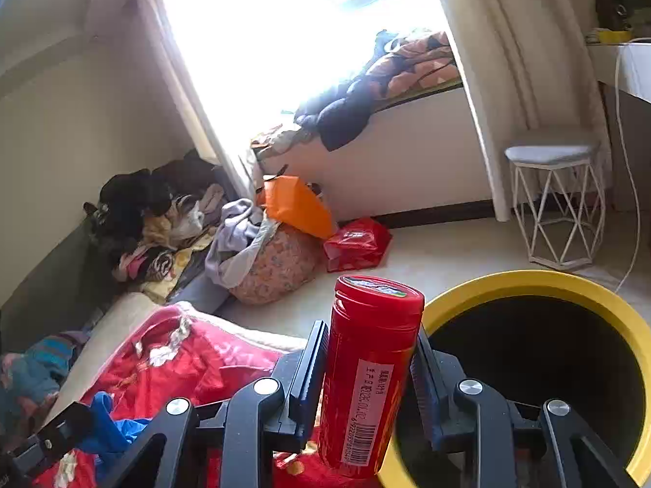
**To drag the orange bag seen at (290, 201) across to the red canister, does it go up or down in the image?**
down

**Imagine the robot picked up the orange bag seen at (290, 201) and placed it at the red canister. Would it have moved the object closer to the camera or farther from the camera?**
closer

**Which way, closer to the camera or farther from it, must the red plastic bag seen at (358, 245) be carried to arrive at the red canister?**
closer

